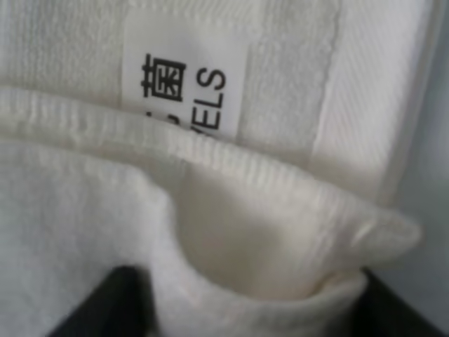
**Measure the gap from the fingertips to the white tag. Report lengths in centimeters.**
I'd put it at 5.5 centimeters.

